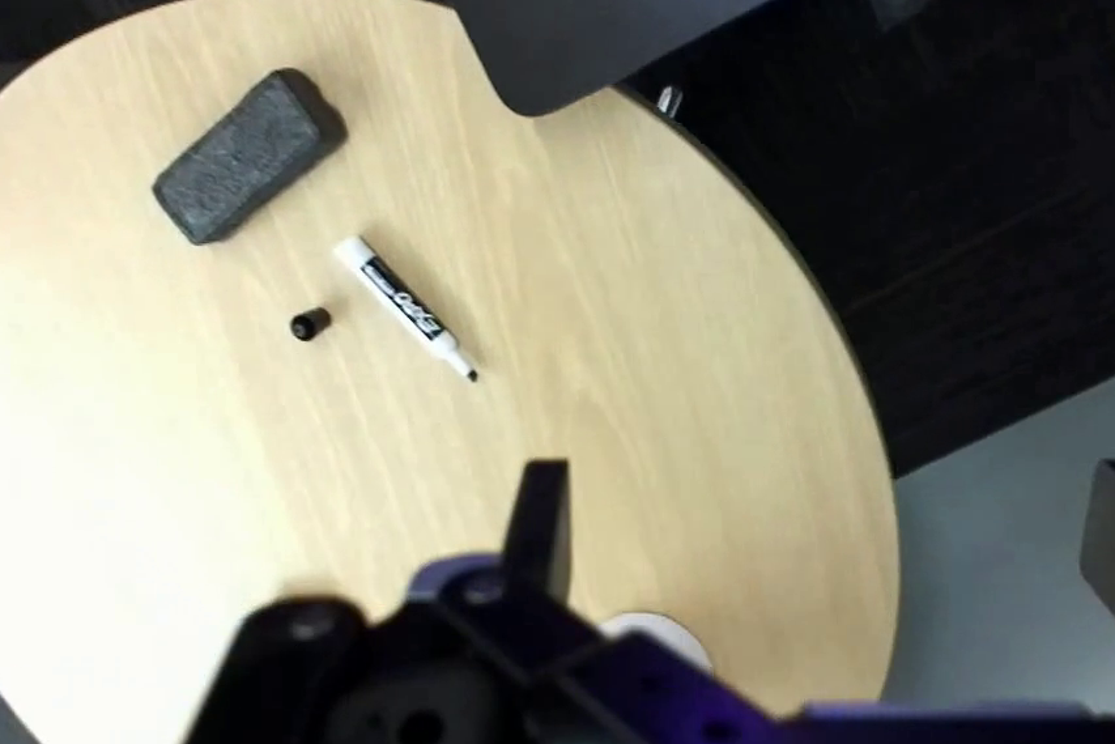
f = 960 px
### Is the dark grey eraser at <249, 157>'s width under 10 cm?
Yes.

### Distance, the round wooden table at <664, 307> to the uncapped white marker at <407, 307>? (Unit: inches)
Roughly 6.5 in.

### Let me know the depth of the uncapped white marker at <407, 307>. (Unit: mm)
Roughly 612 mm.

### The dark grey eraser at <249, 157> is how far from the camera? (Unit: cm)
Roughly 58.8 cm.

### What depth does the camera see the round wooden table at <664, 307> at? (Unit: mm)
Roughly 592 mm.

